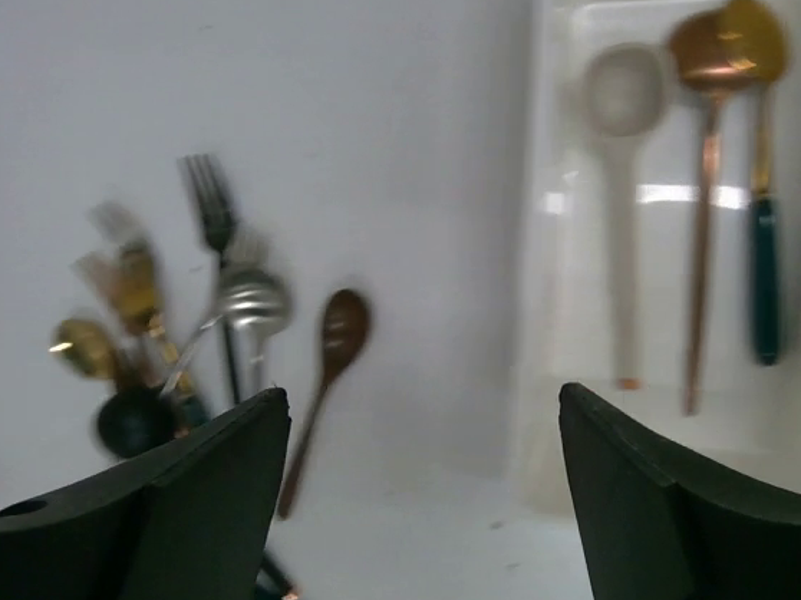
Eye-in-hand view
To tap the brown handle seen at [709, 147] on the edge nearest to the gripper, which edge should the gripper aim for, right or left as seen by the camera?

left

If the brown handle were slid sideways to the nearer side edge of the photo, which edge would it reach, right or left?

right

